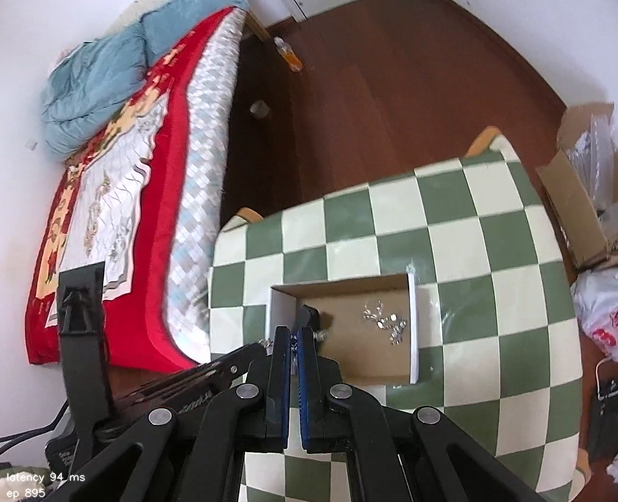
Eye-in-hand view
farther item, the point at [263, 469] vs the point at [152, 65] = point at [152, 65]
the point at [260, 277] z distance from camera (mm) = 459
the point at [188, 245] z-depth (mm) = 555
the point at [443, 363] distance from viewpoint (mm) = 303
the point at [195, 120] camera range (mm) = 713
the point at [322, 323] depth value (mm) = 389
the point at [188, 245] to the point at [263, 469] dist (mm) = 457
